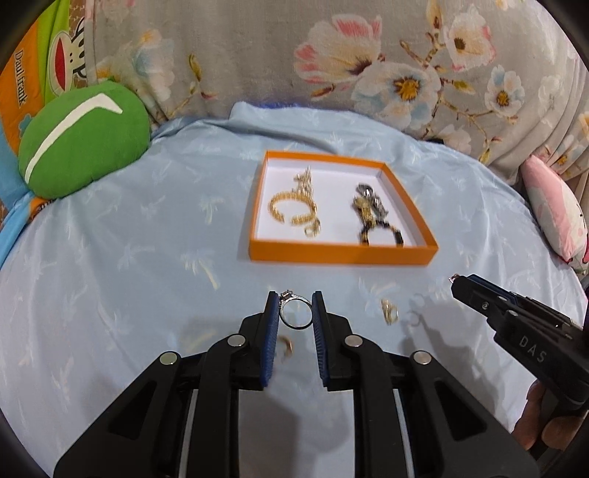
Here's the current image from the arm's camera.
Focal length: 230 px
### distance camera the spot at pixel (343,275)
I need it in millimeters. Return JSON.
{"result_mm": 221}

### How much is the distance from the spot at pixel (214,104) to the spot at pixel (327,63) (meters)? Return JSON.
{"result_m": 0.269}

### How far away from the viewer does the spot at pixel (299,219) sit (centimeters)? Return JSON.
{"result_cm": 27.0}

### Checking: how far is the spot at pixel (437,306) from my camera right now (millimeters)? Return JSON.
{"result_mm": 198}

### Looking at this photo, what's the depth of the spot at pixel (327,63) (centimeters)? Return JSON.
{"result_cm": 36.4}

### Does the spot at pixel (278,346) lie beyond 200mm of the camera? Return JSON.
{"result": false}

